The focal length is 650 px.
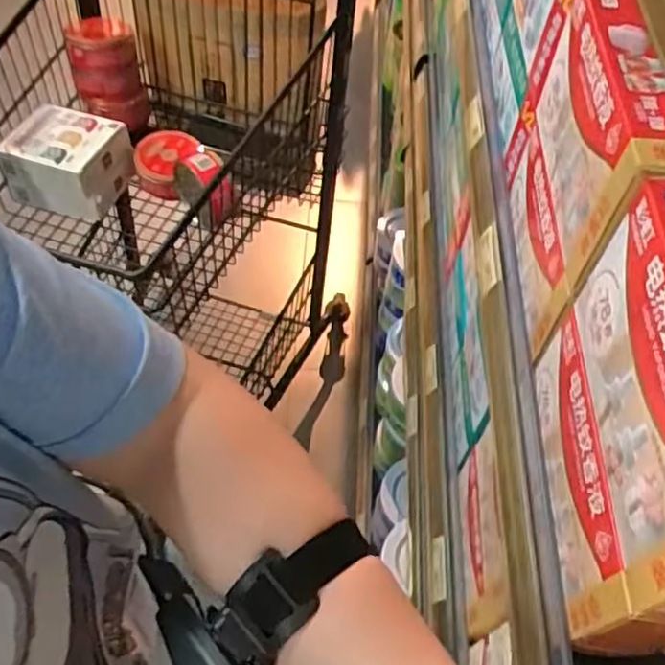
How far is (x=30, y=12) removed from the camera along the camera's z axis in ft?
3.205

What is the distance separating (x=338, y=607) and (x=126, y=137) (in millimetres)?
902

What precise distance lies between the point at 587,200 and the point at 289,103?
72.2 centimetres

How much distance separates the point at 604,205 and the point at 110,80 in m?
0.920

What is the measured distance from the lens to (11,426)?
11.39 inches

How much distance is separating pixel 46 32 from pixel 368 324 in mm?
1082

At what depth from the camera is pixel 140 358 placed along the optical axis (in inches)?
12.47

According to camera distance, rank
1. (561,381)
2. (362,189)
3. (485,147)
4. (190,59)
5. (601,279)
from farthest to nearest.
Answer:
(362,189) > (190,59) > (485,147) > (561,381) > (601,279)

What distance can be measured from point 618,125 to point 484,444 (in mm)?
355

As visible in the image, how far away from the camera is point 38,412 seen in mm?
288

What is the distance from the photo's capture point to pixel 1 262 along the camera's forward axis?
0.876ft

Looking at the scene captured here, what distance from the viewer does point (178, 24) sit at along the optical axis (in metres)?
1.081

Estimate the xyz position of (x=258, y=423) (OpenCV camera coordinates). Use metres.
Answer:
(-0.038, 0.047, 0.334)

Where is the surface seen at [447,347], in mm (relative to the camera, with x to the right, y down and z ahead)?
(149, 19, 838)

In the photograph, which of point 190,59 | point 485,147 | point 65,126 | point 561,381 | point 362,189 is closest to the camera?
point 561,381

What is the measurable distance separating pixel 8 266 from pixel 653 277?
0.284 meters

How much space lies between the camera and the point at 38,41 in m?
1.010

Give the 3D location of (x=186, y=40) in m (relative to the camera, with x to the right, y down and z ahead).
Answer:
(-0.249, -0.497, 1.103)

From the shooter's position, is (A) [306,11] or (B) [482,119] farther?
(A) [306,11]

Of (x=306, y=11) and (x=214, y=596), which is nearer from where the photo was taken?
(x=214, y=596)

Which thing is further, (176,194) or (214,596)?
(176,194)

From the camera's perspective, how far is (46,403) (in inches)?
11.28

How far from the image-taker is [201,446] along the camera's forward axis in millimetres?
320
